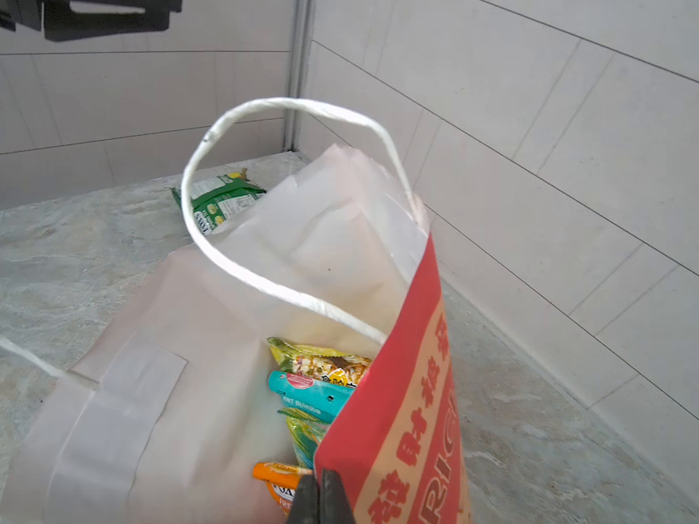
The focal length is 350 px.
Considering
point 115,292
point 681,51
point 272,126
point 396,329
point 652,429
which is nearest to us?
point 396,329

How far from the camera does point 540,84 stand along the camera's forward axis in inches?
17.90

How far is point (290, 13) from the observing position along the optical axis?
0.688 metres

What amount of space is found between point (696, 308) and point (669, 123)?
0.182 m

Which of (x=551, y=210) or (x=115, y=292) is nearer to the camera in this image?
(x=115, y=292)

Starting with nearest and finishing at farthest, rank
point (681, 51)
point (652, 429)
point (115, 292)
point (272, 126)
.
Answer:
point (681, 51) → point (115, 292) → point (652, 429) → point (272, 126)

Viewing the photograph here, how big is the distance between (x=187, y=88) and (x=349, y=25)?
30.7cm

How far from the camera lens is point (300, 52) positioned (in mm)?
727

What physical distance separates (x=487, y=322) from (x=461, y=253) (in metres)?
0.112

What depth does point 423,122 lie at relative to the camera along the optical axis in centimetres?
58.2

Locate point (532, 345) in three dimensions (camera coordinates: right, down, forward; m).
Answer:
(0.274, 0.122, 0.544)

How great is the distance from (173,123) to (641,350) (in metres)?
0.797

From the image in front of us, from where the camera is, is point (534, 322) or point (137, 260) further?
point (534, 322)

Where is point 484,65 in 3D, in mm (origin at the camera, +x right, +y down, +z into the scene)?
(173, -236, 495)

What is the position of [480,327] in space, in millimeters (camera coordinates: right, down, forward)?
(197, 97, 542)

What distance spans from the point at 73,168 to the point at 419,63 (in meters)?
0.597

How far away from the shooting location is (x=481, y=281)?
1.902ft

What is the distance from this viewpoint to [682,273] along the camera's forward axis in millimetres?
403

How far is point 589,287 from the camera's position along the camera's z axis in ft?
1.543

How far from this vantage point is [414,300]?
135mm

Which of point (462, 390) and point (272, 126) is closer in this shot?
point (462, 390)

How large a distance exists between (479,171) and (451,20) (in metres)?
0.189

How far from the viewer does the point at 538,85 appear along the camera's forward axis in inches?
17.95
